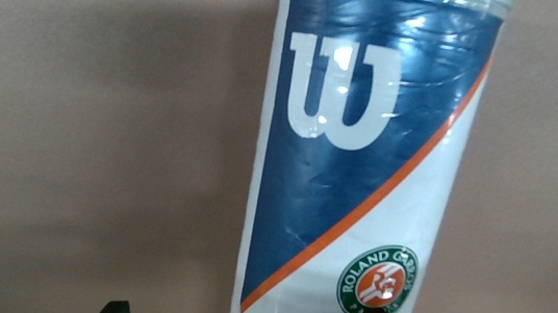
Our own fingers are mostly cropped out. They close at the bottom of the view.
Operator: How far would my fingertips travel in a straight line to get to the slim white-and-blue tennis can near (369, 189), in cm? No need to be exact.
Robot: It's 8cm.
